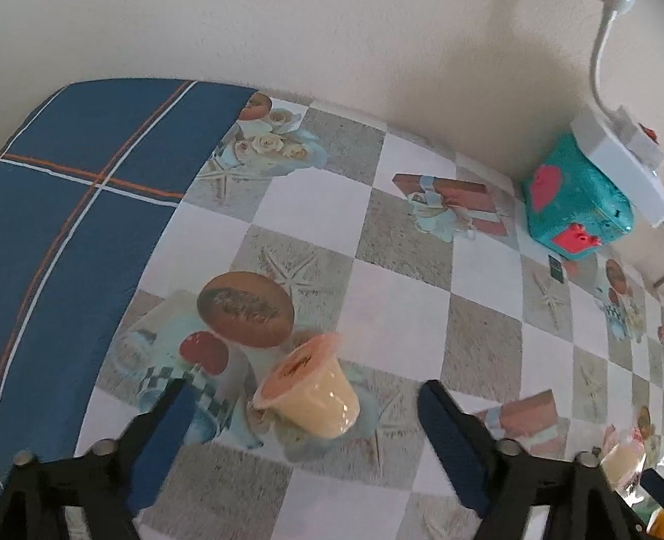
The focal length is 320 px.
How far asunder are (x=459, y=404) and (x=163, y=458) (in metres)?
0.157

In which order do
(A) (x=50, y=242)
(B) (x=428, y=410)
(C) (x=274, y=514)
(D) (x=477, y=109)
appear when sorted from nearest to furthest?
1. (B) (x=428, y=410)
2. (C) (x=274, y=514)
3. (A) (x=50, y=242)
4. (D) (x=477, y=109)

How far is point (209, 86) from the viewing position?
0.244m

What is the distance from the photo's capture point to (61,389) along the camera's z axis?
11.7cm

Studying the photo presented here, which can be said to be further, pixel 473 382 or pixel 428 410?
pixel 473 382

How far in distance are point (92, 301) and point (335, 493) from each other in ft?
0.570

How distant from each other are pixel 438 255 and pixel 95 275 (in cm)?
22.1

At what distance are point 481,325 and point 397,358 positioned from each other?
0.220 feet

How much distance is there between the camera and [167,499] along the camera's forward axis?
0.109 m

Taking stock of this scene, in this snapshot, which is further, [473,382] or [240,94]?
[240,94]

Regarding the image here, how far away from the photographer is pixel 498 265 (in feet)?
0.699

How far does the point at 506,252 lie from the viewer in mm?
221

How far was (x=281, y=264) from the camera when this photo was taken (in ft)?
0.584

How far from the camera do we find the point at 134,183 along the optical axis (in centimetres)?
18.5

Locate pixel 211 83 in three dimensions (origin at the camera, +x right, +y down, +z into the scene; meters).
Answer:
(-0.110, -0.182, 0.246)

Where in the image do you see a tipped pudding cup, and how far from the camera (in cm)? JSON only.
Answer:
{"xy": [308, 395], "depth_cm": 11.4}

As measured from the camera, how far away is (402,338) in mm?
172

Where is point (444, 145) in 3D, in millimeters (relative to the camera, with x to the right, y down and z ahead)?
(104, -115, 260)
